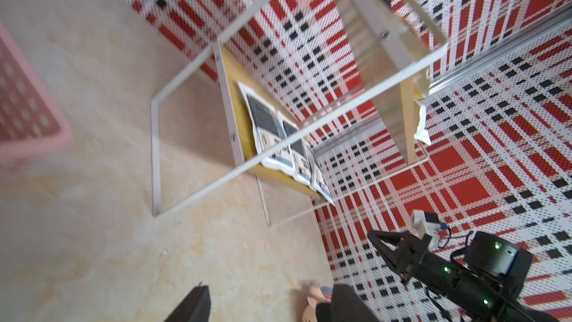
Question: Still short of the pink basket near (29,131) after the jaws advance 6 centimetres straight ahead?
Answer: yep

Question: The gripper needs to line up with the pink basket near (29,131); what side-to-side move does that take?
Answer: Probably 21.2 centimetres left.

